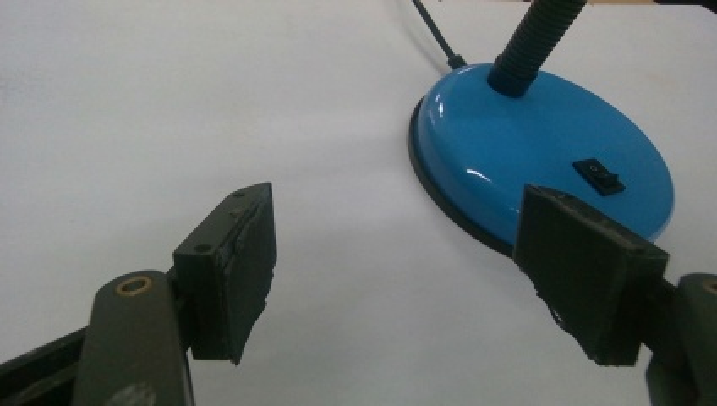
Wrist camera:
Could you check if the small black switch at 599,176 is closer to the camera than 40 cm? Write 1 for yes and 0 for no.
1
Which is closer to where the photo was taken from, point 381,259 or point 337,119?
point 381,259
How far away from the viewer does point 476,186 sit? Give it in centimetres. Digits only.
16.4
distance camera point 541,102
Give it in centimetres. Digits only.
21.1
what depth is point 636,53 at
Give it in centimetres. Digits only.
35.1
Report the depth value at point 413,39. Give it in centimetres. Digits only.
28.4
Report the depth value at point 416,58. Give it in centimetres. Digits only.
26.6
